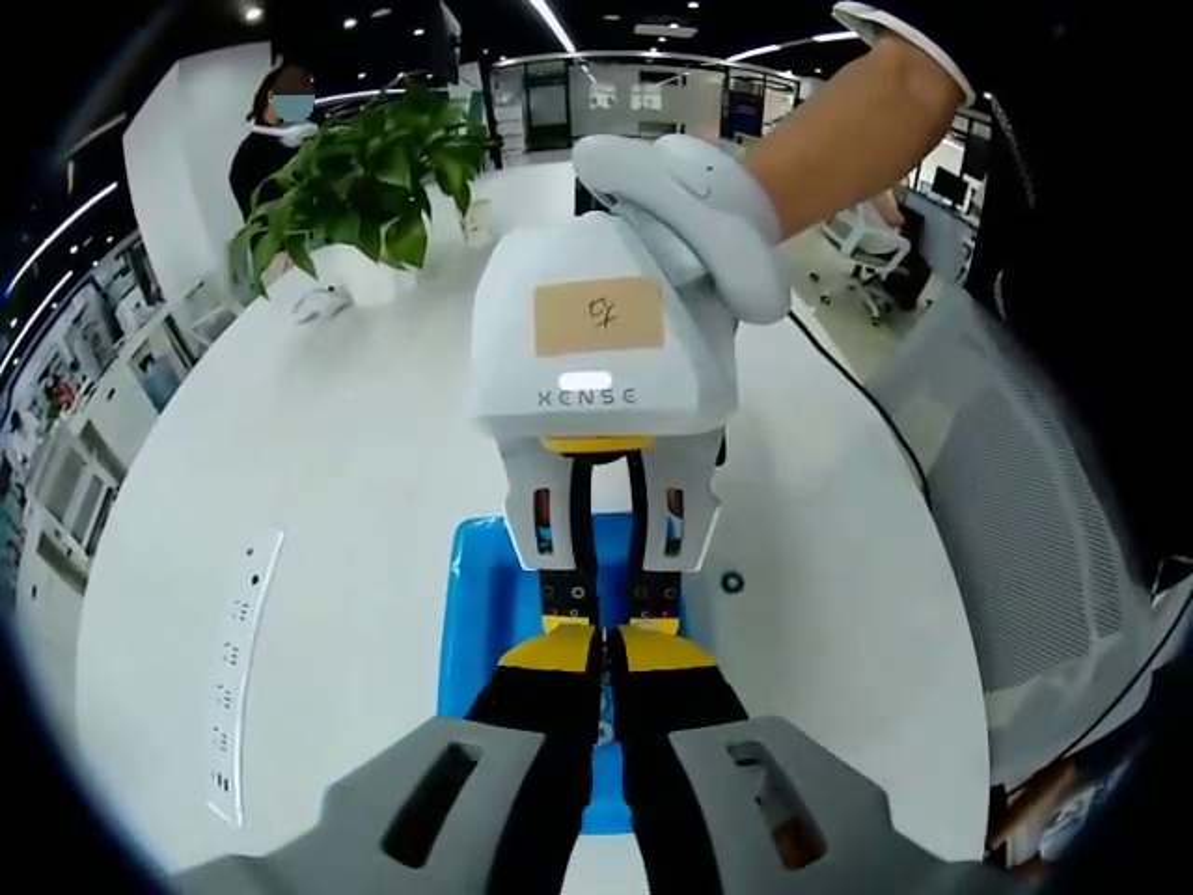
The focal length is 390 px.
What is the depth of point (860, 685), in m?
0.177
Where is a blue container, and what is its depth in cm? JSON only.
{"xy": [494, 605], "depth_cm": 22.6}
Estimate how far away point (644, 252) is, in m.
0.077
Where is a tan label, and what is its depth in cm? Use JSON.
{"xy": [589, 316], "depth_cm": 7.5}
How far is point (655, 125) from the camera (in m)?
4.084
